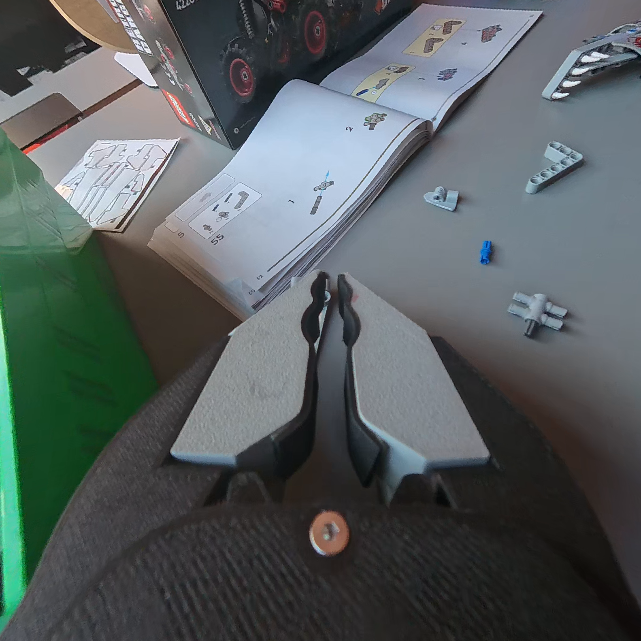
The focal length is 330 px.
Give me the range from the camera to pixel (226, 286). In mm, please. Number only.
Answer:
209
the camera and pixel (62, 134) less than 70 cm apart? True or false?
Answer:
True
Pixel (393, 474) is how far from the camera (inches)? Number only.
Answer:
2.8
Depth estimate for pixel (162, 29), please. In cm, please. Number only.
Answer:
21.7
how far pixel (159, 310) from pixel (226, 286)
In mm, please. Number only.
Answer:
51
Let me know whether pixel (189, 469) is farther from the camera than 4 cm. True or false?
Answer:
True
